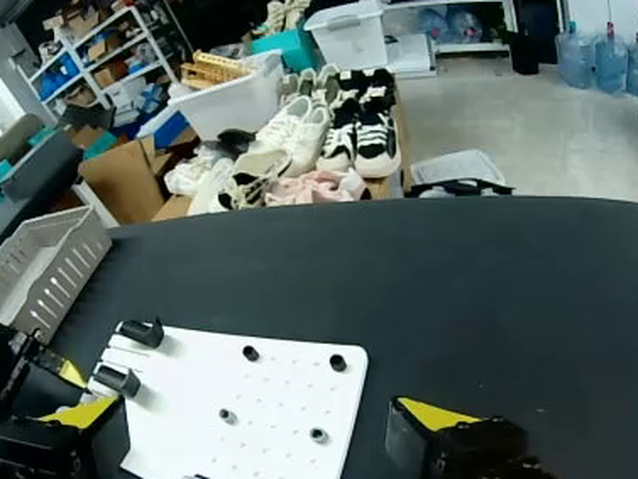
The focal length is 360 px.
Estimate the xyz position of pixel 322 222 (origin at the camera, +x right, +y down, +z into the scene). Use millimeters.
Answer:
(4, -20, 418)

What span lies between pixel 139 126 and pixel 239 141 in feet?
8.917

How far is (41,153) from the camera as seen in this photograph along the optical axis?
111.7 centimetres

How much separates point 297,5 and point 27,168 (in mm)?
1345

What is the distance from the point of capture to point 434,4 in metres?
2.359

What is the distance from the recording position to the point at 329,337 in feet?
1.001

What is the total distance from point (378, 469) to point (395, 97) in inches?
43.62

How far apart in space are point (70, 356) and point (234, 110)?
1.031m

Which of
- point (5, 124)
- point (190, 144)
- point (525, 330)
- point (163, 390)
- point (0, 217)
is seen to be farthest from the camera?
point (5, 124)

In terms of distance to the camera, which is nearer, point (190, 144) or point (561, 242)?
point (561, 242)

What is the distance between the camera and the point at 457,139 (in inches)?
72.12

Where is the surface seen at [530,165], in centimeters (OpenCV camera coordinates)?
(106.7, -38.5, 153.8)

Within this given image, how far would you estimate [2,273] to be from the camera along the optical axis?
1.816 ft

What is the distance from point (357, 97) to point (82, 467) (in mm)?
1155

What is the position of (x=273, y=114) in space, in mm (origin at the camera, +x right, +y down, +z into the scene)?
(-151, -451, 1219)

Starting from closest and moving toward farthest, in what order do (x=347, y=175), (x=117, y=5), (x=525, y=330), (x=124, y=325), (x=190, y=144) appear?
(x=525, y=330) < (x=124, y=325) < (x=347, y=175) < (x=190, y=144) < (x=117, y=5)

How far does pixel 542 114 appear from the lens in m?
1.803

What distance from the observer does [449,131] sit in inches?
75.13

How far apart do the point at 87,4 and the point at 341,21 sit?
320.4 cm

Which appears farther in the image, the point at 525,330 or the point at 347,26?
the point at 347,26

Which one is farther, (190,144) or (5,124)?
(5,124)

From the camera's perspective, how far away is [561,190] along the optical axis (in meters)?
1.367

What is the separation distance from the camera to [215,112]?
1.213 meters
